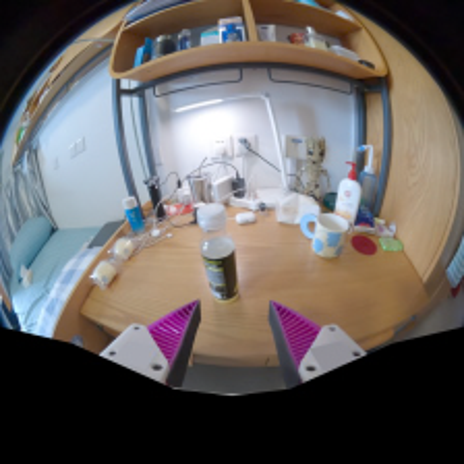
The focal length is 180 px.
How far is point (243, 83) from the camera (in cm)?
49.2
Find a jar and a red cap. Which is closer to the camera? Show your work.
Jar: pixel (216, 247), depth ~ 24.2 cm
Red cap: pixel (351, 175), depth ~ 42.6 cm
Depths: 24.2 < 42.6
Closer to the camera: jar
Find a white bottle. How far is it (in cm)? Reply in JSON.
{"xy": [349, 197], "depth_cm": 45.4}
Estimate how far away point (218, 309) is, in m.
0.298
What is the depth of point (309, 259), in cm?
39.4
